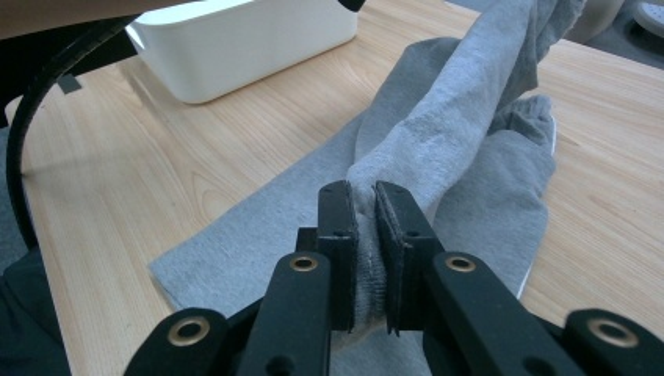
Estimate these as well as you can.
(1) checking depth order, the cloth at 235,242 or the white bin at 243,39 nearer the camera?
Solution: the cloth
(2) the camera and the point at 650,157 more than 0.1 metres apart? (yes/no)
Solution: yes
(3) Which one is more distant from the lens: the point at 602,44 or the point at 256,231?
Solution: the point at 602,44
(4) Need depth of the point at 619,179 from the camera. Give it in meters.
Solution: approximately 0.279 metres
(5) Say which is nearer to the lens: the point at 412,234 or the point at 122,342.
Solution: the point at 412,234
